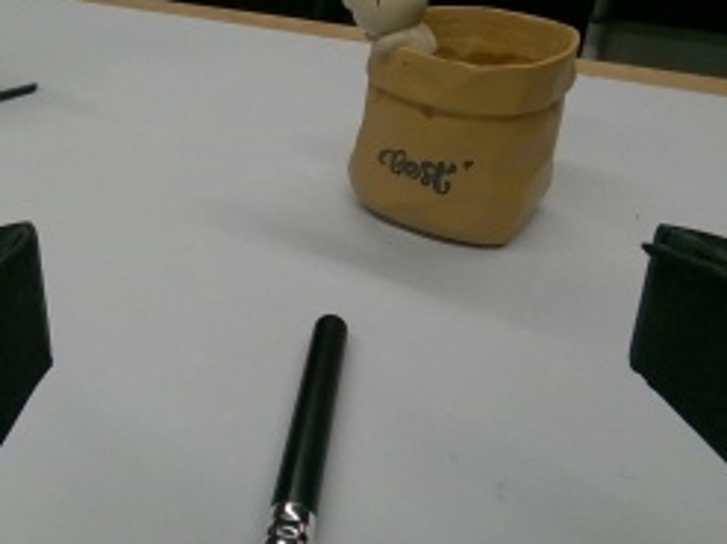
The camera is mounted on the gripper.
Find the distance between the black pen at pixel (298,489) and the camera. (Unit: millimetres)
Depth: 158 millimetres.
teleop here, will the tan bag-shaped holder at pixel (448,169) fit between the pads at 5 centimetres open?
No
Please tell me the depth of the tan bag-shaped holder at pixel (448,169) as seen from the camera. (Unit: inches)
9.4 inches or so.
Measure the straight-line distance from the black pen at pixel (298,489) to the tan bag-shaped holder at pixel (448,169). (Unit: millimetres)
About 132 millimetres.
